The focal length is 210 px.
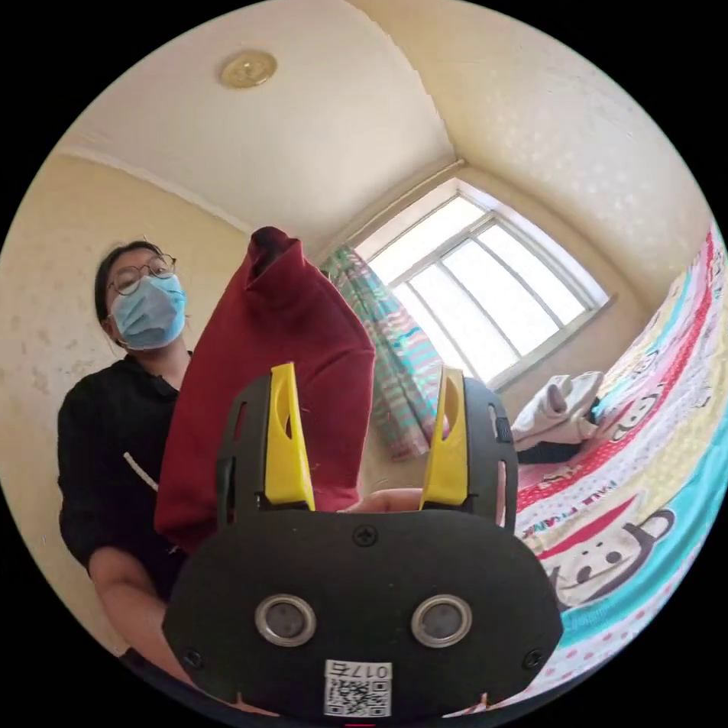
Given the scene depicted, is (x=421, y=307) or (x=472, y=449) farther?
(x=421, y=307)

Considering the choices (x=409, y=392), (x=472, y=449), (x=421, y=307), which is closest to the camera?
(x=472, y=449)

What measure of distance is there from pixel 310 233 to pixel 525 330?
2.657m

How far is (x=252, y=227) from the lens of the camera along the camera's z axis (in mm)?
2098

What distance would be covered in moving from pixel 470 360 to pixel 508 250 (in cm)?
121.5

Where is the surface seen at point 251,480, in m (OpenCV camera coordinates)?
(-0.038, 0.039, 0.060)

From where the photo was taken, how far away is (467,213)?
6.477 feet

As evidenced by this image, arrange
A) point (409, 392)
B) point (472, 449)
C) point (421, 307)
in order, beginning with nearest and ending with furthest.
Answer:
point (472, 449), point (409, 392), point (421, 307)

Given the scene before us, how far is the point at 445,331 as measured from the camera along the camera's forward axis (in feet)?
6.093

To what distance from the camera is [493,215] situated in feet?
5.698

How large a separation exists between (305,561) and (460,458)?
58 millimetres

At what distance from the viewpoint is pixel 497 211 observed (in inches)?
65.35

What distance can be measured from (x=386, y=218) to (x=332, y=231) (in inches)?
28.66

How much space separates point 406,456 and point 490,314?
139.0cm

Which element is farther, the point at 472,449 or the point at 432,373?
the point at 432,373

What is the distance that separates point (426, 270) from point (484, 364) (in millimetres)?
1173

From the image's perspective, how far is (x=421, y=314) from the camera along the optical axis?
6.679ft

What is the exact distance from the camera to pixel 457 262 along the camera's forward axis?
6.414 feet

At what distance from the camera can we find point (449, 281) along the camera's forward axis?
1.957m

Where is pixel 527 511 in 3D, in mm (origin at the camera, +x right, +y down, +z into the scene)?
(370, 327, 325)

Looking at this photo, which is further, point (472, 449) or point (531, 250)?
point (531, 250)

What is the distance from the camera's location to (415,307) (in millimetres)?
2092

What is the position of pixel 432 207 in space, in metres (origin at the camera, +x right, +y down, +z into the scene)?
(0.847, -1.945, 2.184)
